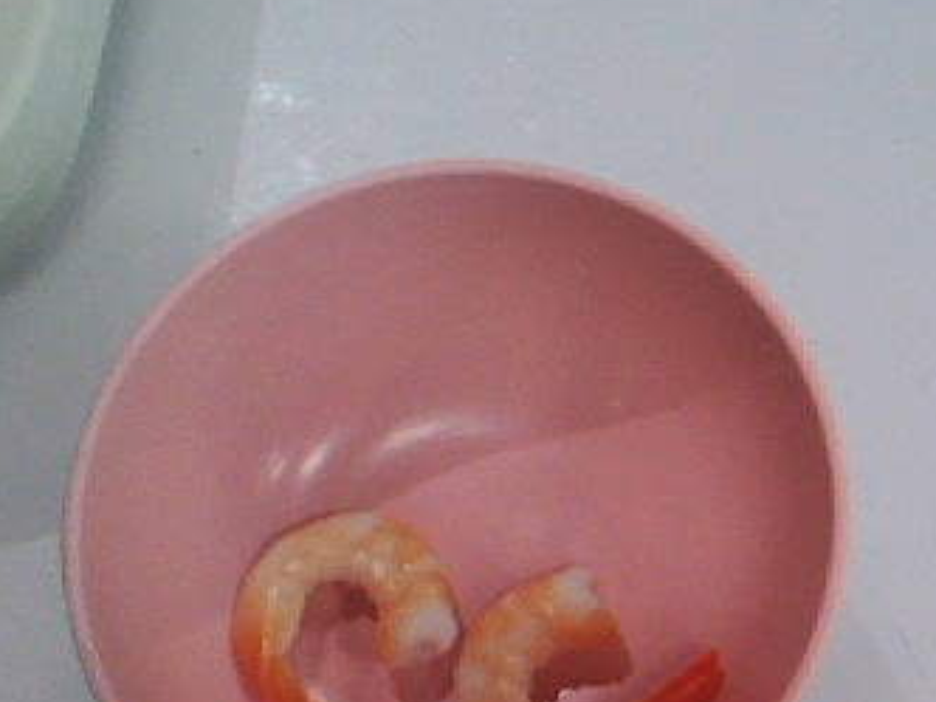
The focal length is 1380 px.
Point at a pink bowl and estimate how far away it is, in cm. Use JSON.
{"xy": [508, 359], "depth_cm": 28.4}
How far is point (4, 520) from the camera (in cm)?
30.0
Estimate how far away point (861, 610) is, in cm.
28.3
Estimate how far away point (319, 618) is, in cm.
27.5
